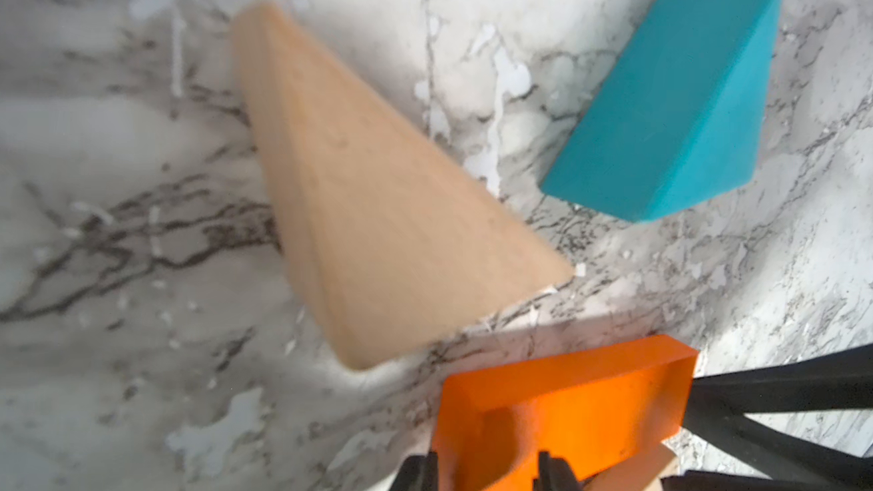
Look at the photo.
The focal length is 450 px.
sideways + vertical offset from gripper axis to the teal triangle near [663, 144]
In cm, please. 3.6 to the right; 6.0 up
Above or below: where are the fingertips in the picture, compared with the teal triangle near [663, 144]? below
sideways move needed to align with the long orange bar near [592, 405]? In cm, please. 2.8 to the right
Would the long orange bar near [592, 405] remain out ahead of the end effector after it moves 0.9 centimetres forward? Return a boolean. true
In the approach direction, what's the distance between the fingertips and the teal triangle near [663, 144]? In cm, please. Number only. 2.3
